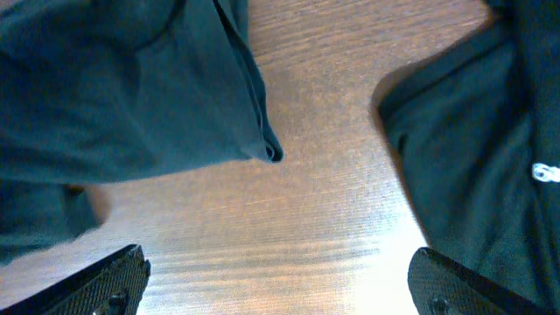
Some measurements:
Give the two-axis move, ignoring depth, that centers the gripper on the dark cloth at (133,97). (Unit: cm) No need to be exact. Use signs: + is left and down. +11, -2
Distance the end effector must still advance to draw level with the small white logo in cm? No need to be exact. 10
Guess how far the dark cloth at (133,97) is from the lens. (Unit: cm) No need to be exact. 22
